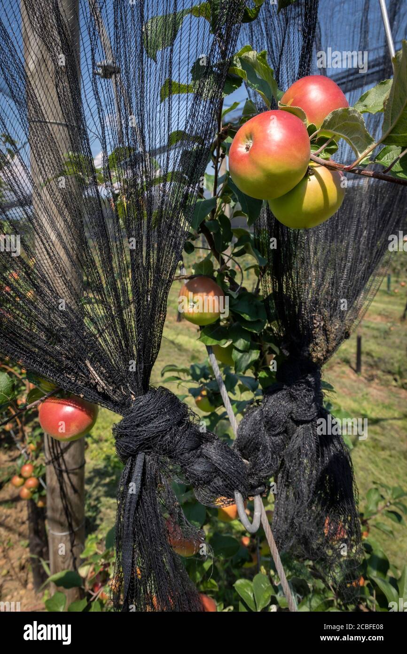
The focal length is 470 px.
Prompt: Work out which of the leaf at (168, 28) and the metal hook is closer to the camera.
[1] the metal hook [2] the leaf
Response: 2

Prompt: Find the true width of the metal hook.
[1] 30 mm [2] 45 mm [3] 19 mm [4] 69 mm
Response: 1

Prompt: Jaw opening for the apple at (269, 154)?
[1] 157 mm [2] 39 mm [3] 78 mm [4] 316 mm
Response: 3

Prompt: From where this photo was taken, how far away is the apple at (269, 154)?
[1] 382 mm [2] 187 mm [3] 91 mm
Response: 1

